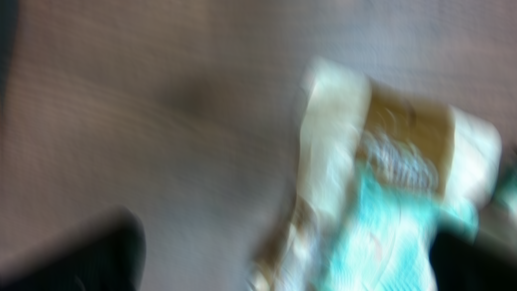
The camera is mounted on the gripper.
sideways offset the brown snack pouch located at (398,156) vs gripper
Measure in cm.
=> right 8.4
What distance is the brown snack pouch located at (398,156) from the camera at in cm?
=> 20.7
